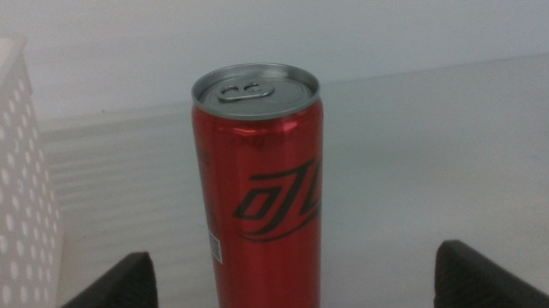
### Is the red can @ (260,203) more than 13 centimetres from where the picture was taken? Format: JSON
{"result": true}

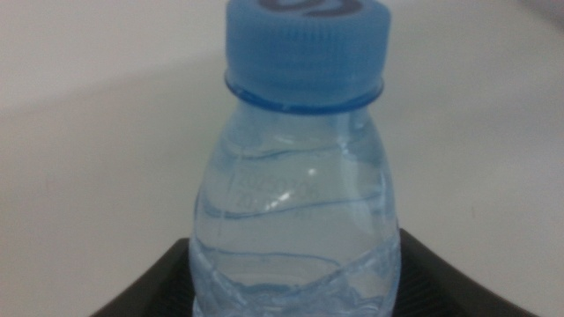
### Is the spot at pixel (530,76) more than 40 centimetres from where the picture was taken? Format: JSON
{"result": true}

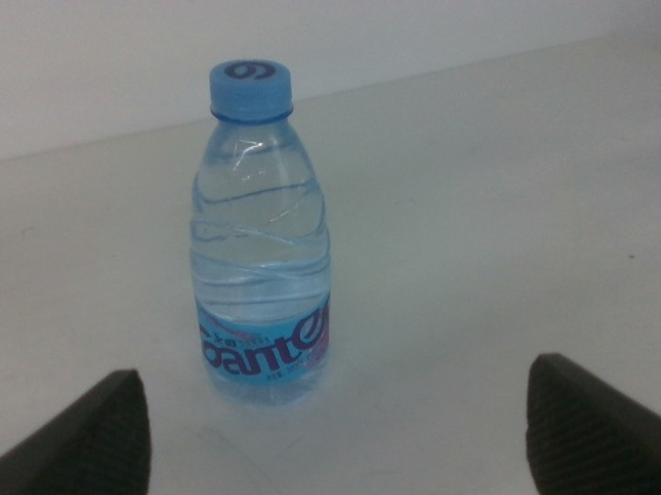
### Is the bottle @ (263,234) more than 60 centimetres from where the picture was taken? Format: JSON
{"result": false}

